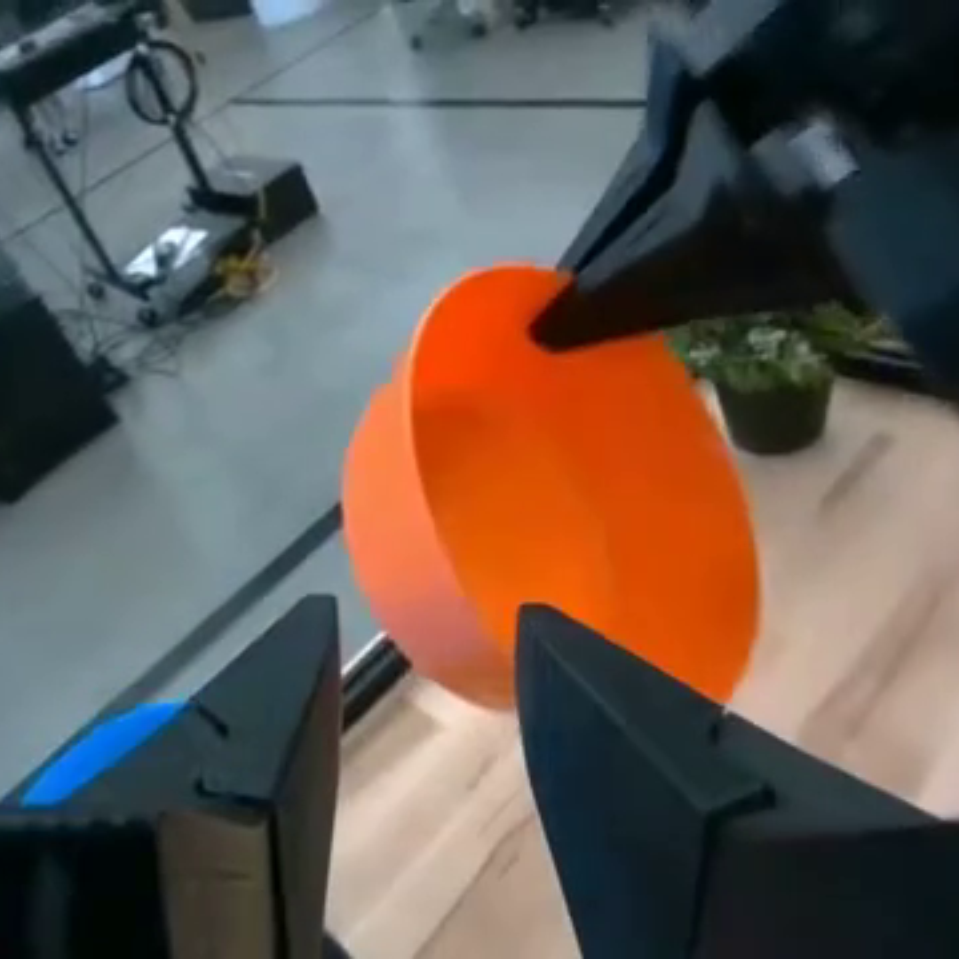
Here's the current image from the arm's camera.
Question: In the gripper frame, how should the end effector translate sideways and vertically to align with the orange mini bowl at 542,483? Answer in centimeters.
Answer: Right: 4.4 centimeters, then down: 3.1 centimeters

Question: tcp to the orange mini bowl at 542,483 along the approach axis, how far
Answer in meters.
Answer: Roughly 0.145 meters

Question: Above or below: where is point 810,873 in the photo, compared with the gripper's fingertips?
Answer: Below

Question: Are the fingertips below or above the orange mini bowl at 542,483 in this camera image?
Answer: Below

